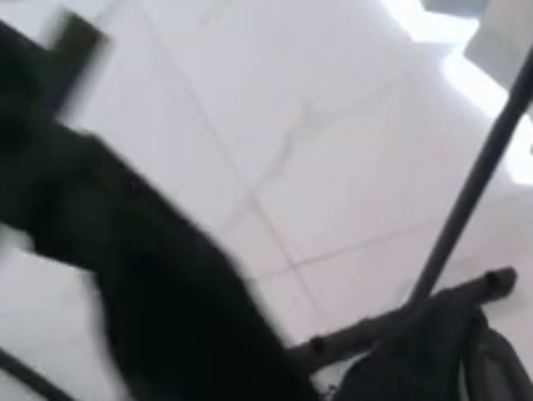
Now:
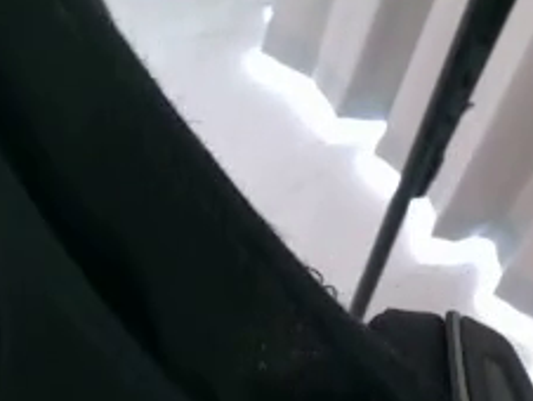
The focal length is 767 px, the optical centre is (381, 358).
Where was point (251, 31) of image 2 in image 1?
out of view
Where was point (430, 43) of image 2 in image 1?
out of view
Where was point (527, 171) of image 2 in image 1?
out of view
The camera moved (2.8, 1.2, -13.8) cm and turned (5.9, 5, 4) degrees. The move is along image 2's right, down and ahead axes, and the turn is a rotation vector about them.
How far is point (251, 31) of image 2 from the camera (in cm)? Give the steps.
Match in image 1: out of view, so can't triangulate
Estimated depth ~ 175.1 cm
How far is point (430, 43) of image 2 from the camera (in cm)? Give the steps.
Match in image 1: out of view, so can't triangulate
Estimated depth ~ 142.2 cm
